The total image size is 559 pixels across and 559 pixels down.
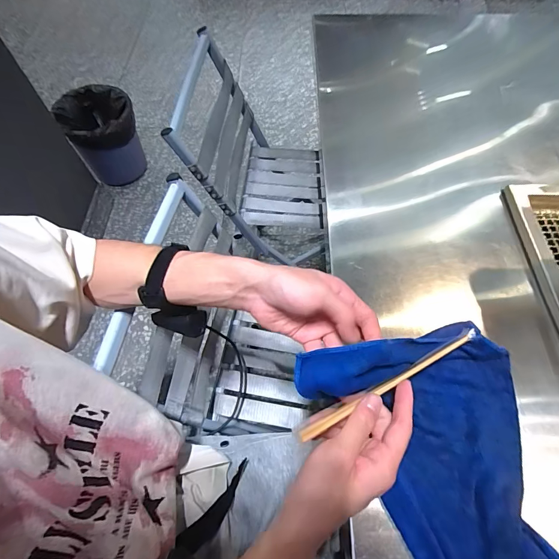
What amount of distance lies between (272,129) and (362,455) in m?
1.469

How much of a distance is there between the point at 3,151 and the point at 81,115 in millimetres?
313

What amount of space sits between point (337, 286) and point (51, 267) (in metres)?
0.290

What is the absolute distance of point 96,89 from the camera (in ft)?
3.959

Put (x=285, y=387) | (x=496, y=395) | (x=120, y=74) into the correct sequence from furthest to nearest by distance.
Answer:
1. (x=120, y=74)
2. (x=285, y=387)
3. (x=496, y=395)

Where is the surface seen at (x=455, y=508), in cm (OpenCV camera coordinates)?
(17.5, 22.9, 34.3)

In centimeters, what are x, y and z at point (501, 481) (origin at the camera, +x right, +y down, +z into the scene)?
(22.5, 20.4, 34.9)

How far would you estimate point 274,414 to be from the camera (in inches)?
25.04

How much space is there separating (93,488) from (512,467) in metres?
0.409

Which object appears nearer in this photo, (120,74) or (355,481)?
(355,481)

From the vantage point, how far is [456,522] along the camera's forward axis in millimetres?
336

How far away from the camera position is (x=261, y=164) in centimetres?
93.1

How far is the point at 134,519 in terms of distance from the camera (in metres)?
0.339

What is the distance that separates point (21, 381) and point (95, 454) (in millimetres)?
111

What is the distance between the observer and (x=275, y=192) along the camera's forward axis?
89.5cm

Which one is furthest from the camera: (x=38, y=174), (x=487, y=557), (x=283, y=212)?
(x=38, y=174)

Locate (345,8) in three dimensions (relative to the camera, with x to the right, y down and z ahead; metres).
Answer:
(0.393, -1.609, 2.039)

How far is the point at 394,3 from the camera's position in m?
2.172

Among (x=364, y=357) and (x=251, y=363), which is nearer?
(x=364, y=357)

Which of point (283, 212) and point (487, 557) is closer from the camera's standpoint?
point (487, 557)

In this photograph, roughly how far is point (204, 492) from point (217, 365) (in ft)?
0.776

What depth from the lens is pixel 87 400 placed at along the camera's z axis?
33.2 centimetres

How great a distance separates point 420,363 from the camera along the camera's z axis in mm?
368
